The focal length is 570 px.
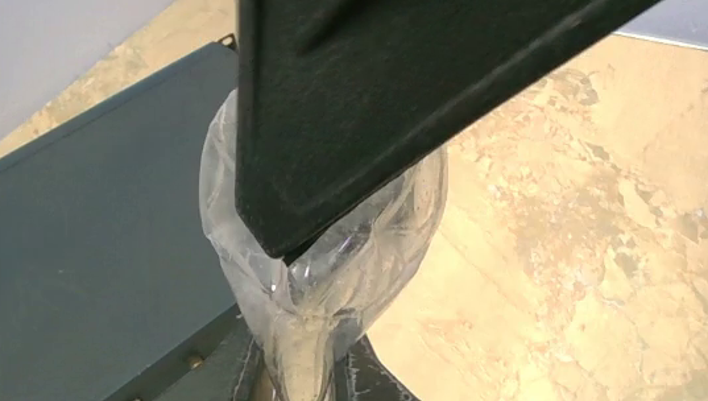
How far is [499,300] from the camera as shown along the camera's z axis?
40.4cm

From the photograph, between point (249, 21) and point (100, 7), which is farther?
point (100, 7)

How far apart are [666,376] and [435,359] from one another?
0.143 meters

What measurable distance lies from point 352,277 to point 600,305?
1.101 feet

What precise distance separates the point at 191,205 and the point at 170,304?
8.9 cm

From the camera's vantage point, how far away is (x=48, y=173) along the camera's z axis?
0.485 meters

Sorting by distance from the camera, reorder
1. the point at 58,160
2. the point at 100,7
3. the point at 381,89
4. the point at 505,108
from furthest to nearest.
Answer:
the point at 100,7 → the point at 505,108 → the point at 58,160 → the point at 381,89

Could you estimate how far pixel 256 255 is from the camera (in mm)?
109

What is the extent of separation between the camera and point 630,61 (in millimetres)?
561

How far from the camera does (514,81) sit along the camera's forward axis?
0.233 feet

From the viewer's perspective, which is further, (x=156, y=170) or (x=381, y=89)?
(x=156, y=170)

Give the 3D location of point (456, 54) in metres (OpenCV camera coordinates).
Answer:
(0.013, -0.018, 0.074)

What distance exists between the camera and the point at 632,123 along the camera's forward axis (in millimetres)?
506

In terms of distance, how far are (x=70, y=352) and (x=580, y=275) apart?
13.99 inches

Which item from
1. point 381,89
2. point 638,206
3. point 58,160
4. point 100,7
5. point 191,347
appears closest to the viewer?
point 381,89

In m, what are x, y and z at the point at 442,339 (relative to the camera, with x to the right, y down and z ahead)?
(0.060, 0.095, 0.388)

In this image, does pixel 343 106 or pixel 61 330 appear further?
pixel 61 330

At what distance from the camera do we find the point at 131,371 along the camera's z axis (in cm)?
34.9

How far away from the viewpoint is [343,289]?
0.108 meters

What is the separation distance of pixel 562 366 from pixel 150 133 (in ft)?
1.253

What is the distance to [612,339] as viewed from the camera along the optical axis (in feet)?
1.230

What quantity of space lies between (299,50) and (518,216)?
39.3cm

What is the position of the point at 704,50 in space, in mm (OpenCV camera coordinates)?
(341, -145, 570)
